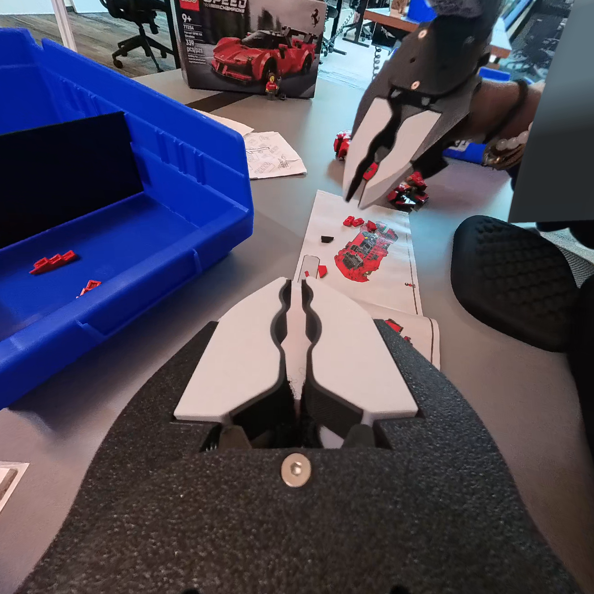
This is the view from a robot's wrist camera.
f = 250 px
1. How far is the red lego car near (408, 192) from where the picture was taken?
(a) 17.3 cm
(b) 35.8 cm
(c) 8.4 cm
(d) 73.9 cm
b
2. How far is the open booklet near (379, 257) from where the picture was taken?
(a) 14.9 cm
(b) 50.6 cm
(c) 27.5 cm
c
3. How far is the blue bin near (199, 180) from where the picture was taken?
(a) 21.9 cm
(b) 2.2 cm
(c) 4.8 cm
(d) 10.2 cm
a
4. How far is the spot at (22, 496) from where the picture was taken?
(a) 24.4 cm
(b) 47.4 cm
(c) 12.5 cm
c
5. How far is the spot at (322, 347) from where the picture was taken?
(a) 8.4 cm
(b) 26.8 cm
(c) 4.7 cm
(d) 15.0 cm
a
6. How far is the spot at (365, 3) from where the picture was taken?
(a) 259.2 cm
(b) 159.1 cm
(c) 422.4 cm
c
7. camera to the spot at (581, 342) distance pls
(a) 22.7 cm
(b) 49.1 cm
a
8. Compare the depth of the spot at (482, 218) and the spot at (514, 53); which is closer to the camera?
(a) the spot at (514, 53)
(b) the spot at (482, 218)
b
